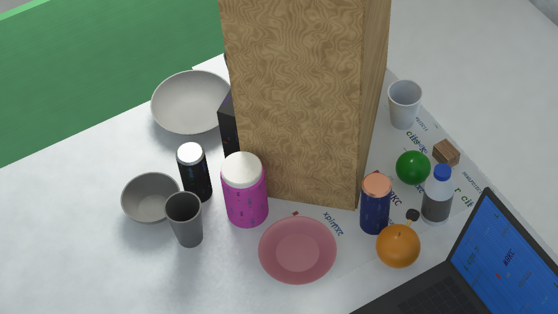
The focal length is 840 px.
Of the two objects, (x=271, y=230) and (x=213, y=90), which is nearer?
(x=271, y=230)

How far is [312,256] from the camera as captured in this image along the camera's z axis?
153.2 centimetres

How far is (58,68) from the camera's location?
1975 millimetres

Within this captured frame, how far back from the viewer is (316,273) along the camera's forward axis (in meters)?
1.503

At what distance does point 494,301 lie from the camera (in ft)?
4.651

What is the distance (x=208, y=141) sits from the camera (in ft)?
5.594

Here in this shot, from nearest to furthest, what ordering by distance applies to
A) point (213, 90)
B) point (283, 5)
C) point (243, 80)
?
point (283, 5), point (243, 80), point (213, 90)

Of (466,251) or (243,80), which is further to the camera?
(466,251)

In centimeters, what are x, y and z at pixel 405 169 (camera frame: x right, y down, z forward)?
(23.7, 2.3, 157.2)

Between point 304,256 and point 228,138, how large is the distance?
0.853 ft

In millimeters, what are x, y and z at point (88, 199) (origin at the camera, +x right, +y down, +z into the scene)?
(-370, 82, 1638)

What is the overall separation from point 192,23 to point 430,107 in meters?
1.033

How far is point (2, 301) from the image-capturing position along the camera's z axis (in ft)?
4.973

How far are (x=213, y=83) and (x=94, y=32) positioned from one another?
37.2 centimetres

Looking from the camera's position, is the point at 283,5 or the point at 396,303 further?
the point at 396,303

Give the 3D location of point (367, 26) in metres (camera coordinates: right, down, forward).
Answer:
(0.131, -0.193, 1.244)

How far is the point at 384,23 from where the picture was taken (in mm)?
1560

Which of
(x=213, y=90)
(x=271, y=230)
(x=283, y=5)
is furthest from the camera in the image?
(x=213, y=90)

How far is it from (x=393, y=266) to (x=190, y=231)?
36.5 cm

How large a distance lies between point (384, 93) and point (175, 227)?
54.5 centimetres

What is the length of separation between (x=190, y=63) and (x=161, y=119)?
19.98 inches

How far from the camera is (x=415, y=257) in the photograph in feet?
4.838

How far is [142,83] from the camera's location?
215.8 centimetres
